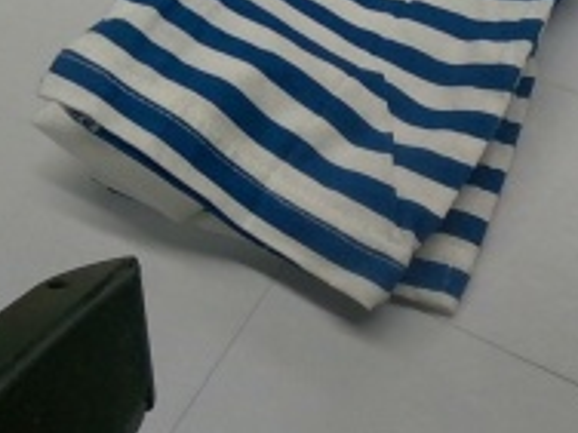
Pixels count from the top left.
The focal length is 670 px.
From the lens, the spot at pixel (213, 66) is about 211 mm away.
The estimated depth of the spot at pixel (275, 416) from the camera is 189 mm.
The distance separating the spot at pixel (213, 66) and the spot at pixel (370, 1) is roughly 67 mm.
